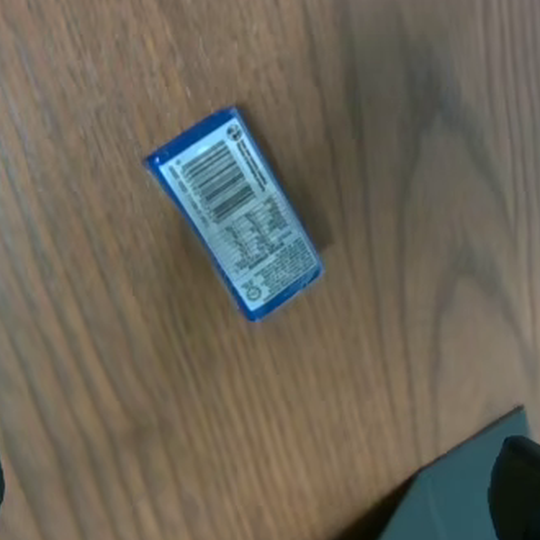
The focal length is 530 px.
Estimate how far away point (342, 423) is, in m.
0.272
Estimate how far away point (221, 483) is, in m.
0.254
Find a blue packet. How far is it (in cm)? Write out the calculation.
Position in the image: (210, 167)
Opposite edges: (186, 130), (295, 294)
Apparent size = √((295 − 186)² + (294 − 130)²) = 197 px
Physical size ≈ 7.7 cm
Depth = focal length × physical size / apparent size = 530 × 7.7 / 197 = 20.7 cm
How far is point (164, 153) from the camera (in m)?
0.191
